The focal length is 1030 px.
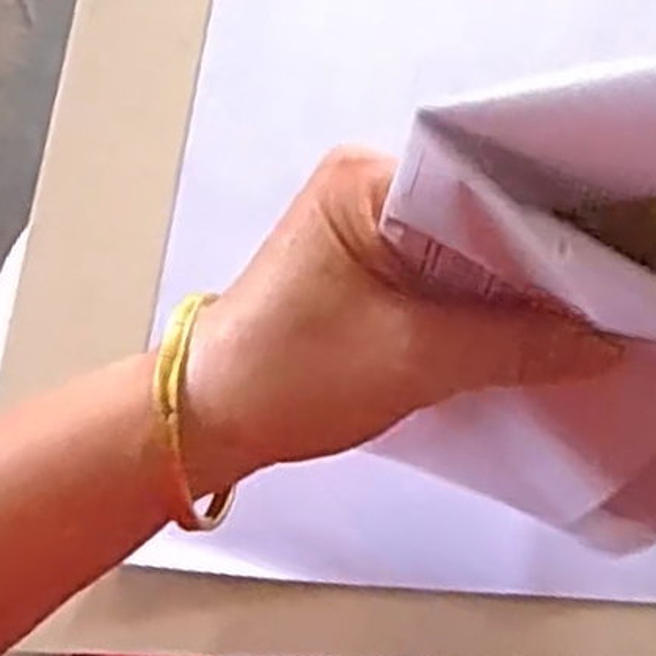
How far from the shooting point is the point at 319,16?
492 mm

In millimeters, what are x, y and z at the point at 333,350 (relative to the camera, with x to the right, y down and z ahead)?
(2, 5, 261)

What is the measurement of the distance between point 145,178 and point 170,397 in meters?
0.261

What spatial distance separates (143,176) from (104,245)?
38 mm

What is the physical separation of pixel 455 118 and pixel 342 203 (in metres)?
0.080

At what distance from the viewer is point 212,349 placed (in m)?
0.273

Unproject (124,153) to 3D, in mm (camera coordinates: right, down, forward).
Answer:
(-98, -86, 508)

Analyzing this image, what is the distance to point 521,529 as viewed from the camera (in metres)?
0.428

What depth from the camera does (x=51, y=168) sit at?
49.4cm

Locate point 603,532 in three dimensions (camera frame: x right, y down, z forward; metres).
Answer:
(0.098, 0.071, 0.370)

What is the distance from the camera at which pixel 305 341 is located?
0.860ft

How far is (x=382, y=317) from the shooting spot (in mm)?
260

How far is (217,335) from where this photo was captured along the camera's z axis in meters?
0.274

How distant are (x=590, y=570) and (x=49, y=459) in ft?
0.797

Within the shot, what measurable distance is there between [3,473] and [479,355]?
13.3cm

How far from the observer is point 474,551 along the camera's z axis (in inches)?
17.12

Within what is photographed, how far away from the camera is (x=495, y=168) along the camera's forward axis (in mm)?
191
